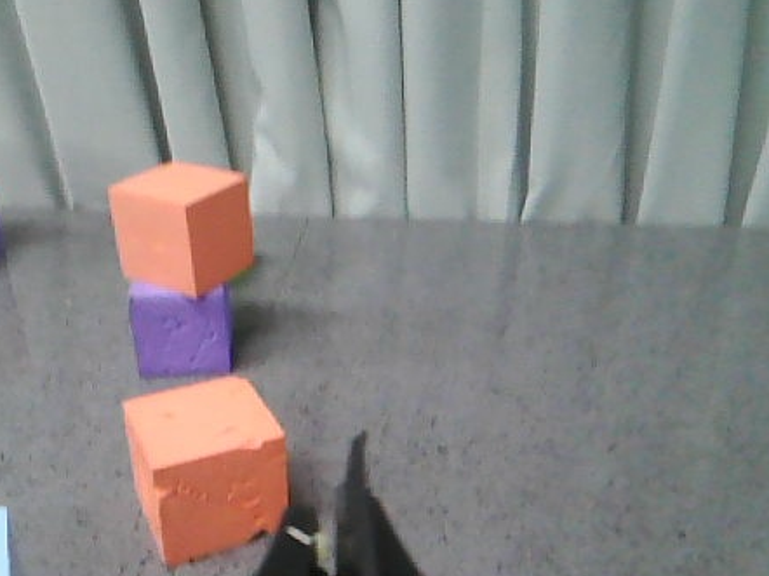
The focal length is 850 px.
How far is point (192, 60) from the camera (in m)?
0.74
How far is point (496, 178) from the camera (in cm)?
76.8
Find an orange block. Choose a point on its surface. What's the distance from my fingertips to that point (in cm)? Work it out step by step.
Where the fingertips would meet: pixel (340, 568), depth ≈ 11.7 cm
Orange block: pixel (209, 458), depth ≈ 38.1 cm
Forward = object depth - fingertip depth = 38.1 - 11.7 = 26.4 cm
Right of the fingertips ≈ -5.1 cm
Down from the fingertips ≈ 2.4 cm
Total distance = √(forward² + right² + down²) = √(26.4² + (-5.1)² + 2.4²) = 27.0 cm
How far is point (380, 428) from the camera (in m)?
0.49
